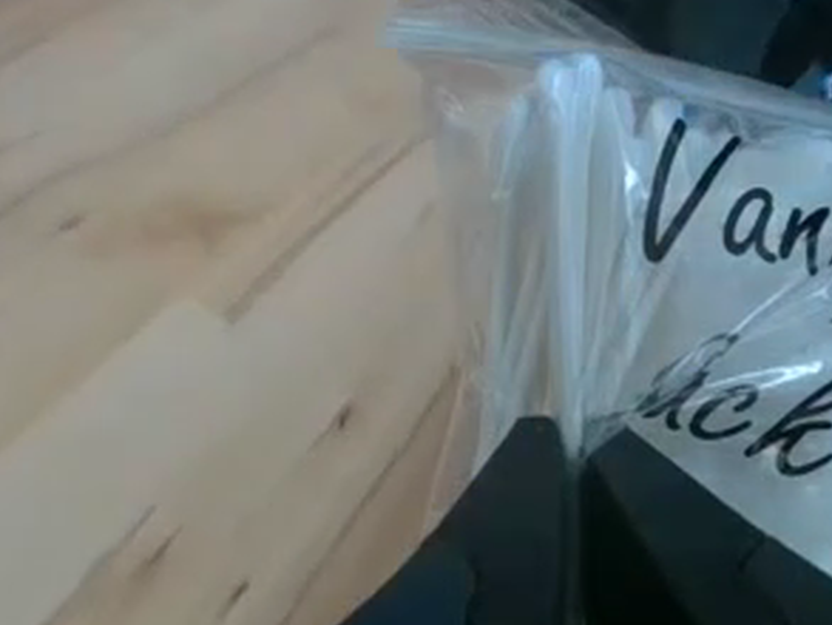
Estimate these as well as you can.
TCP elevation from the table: 20.5 cm.
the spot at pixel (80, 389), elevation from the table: 0.0 cm.
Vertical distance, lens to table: 28.6 cm.
